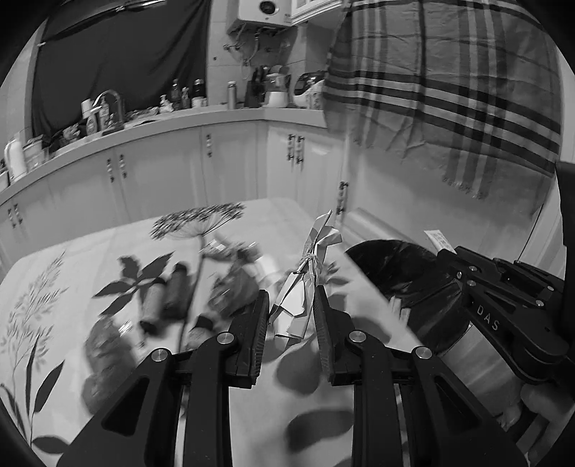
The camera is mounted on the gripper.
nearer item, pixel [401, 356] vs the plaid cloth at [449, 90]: pixel [401, 356]
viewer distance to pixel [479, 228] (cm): 34
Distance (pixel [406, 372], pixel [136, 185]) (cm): 115
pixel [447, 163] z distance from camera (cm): 33
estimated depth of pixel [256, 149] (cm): 108
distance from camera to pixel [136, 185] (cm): 84
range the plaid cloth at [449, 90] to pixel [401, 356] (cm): 46
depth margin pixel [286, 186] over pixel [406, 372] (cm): 98
